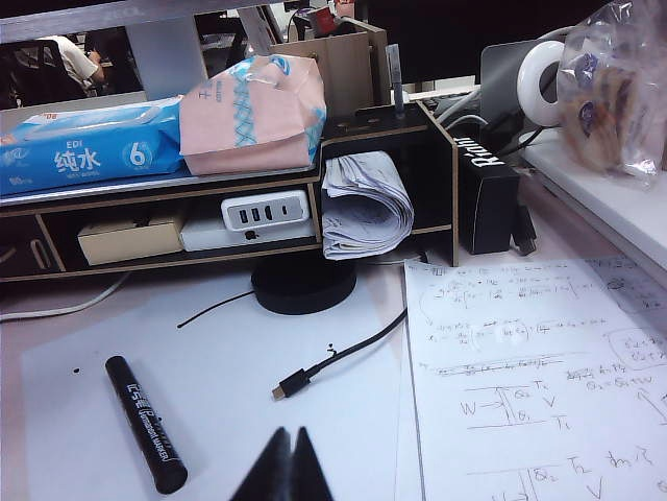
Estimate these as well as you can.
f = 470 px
- I need to know: is the written sheet at <533, 366> over 60cm from the camera? True or false?
- False.
- Find the distance between the pink pack at <250, 116> and the camera.
- ~39.7cm.
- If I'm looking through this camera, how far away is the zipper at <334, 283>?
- The camera can't see the zipper from here.
